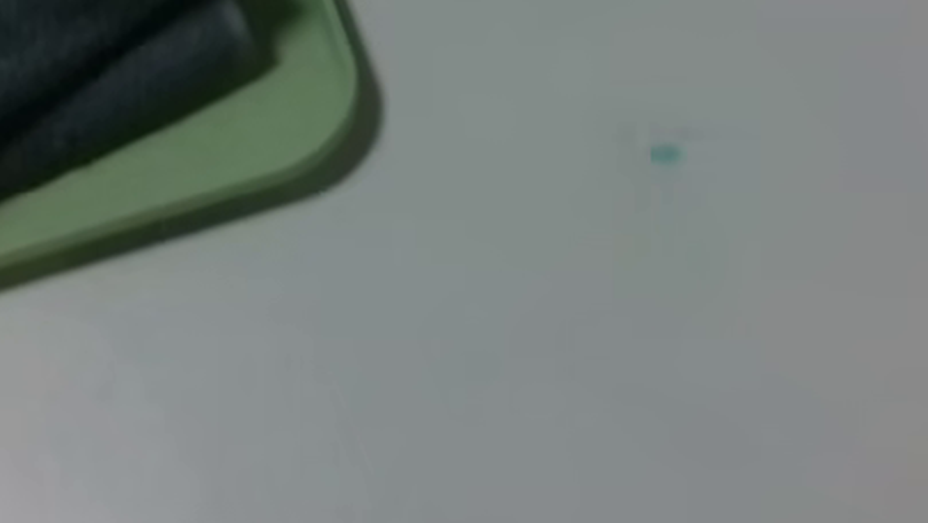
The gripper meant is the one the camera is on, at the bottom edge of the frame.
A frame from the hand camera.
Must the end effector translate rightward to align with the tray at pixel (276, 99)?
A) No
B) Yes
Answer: A) No
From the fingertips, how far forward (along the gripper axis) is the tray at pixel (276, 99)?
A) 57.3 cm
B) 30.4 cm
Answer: B) 30.4 cm
